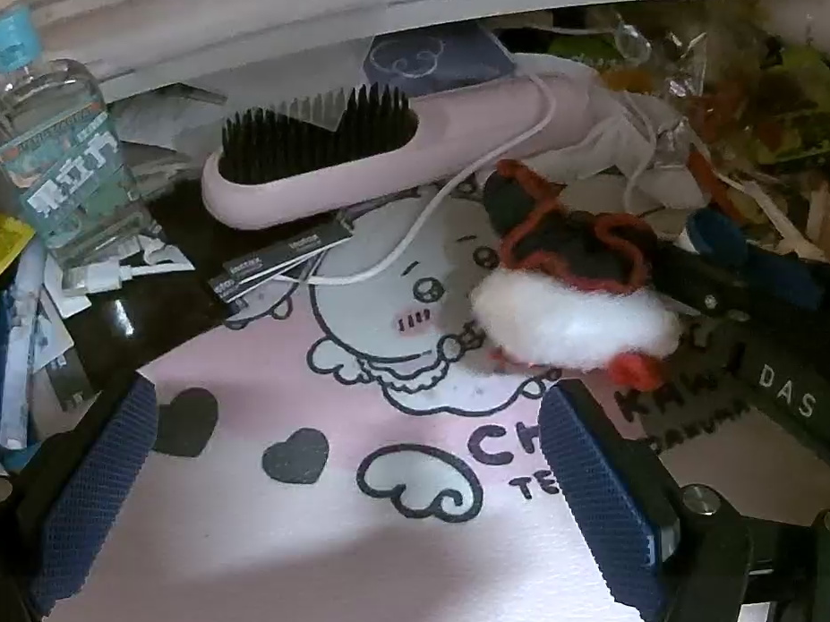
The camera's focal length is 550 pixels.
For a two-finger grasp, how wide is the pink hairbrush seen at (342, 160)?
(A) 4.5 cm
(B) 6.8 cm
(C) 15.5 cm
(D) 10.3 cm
(A) 4.5 cm
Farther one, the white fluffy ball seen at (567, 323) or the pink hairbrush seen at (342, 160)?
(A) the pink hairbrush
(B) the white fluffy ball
(A) the pink hairbrush
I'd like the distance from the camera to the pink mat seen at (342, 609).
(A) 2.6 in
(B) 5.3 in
(B) 5.3 in
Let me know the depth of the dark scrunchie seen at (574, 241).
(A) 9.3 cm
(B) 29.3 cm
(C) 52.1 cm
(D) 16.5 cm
(D) 16.5 cm
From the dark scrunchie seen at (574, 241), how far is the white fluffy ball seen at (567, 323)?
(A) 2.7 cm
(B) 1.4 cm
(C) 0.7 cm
(A) 2.7 cm
